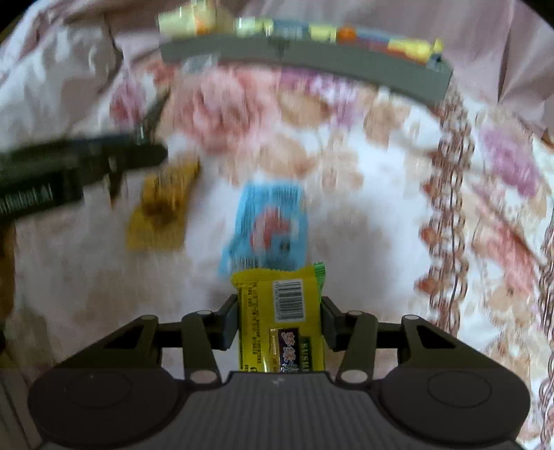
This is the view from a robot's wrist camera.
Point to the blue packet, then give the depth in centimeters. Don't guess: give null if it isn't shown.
(268, 230), 20.9 centimeters
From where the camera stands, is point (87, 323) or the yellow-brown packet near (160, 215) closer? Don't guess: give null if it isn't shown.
point (87, 323)
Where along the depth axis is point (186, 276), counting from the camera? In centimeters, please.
19.7
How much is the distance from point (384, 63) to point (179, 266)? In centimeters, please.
25.7
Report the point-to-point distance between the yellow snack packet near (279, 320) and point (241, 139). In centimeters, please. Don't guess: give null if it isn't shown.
21.2
